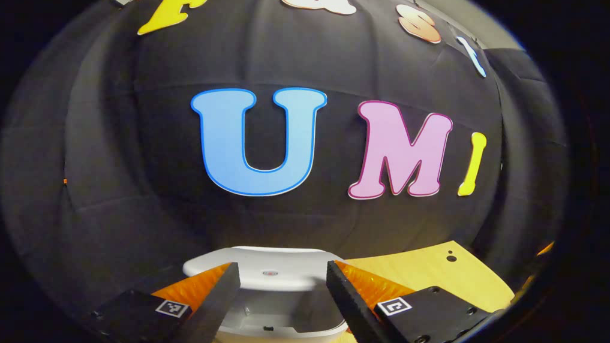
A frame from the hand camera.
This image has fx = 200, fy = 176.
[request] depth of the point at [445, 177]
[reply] 55.7 cm.
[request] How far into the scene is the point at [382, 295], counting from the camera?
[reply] 8.0 cm.
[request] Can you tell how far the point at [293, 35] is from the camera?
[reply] 37.1 cm.
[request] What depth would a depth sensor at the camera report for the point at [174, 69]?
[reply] 34.2 cm.
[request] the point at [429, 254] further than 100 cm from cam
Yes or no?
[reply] No.
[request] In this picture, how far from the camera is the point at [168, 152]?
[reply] 41.2 cm.
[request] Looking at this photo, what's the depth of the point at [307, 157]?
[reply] 47.2 cm.
